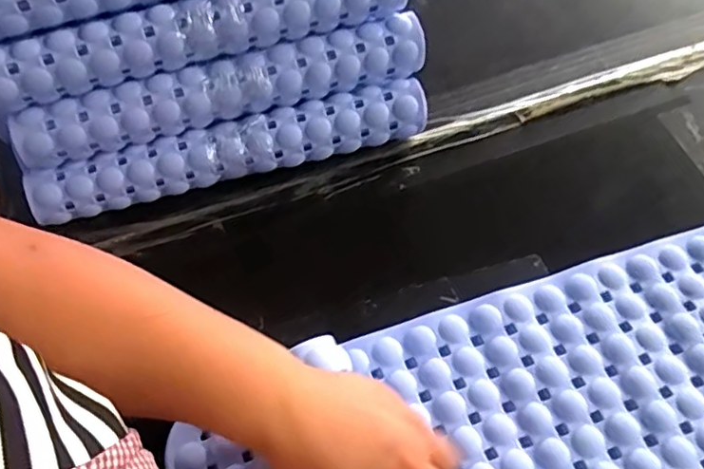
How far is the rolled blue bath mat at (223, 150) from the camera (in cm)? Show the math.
Edges: (27, 204), (427, 102)
Real size ≈ 38.7 cm
Apparent size = √((427 − 27)² + (204 − 102)²) = 413 px
Focal length ≈ 600 px
Depth = focal length × real size ÷ apparent size = 600 × 38.7 ÷ 413 = 56.2 cm
